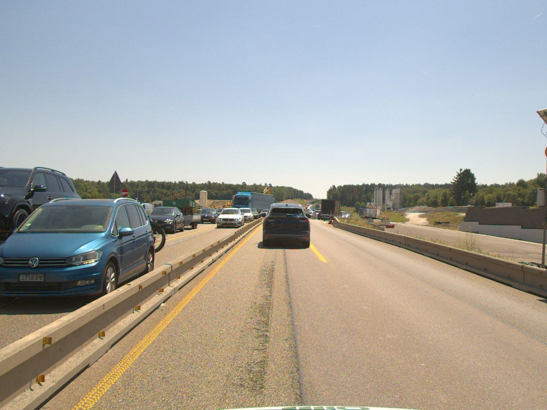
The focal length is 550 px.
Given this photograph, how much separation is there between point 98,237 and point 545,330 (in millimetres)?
6956

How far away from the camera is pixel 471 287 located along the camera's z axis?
11392 millimetres

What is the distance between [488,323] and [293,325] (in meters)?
2.73

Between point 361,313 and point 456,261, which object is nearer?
point 361,313

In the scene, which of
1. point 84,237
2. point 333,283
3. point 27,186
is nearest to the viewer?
point 84,237

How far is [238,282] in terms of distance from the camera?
1118 centimetres

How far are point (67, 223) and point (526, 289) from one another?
9325 millimetres

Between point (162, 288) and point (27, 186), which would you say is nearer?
point (162, 288)

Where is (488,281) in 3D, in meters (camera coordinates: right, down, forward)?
(4.86, 1.66, 12.30)

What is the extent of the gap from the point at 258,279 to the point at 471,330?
537 centimetres

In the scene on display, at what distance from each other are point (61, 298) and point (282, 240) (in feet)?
37.7

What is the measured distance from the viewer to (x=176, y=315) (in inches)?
309

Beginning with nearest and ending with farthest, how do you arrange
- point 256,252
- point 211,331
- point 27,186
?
point 211,331 < point 27,186 < point 256,252

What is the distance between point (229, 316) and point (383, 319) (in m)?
2.13

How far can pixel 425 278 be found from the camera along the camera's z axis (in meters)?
12.2

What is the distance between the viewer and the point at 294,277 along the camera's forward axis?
11.8 metres

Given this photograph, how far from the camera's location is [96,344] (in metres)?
5.60

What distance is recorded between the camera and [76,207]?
10481 millimetres

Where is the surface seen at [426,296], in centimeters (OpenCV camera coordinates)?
(272, 155, 969)

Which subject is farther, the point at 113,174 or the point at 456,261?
the point at 113,174

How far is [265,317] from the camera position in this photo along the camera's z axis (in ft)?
25.2

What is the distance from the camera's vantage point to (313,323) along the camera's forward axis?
7.21 metres

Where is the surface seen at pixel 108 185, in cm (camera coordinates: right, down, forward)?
(-1158, -133, 3926)
